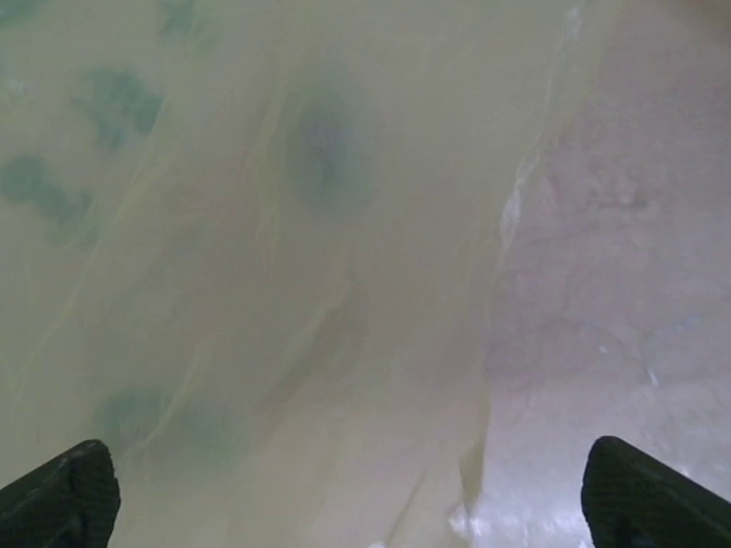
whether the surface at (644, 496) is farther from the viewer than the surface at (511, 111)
no

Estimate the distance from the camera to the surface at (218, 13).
17.1cm or so.

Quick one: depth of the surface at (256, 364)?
Maybe 16.6cm.

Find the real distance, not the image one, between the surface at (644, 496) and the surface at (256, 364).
roughly 11.4cm

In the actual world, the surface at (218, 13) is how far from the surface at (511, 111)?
About 9.9cm, straight-line.

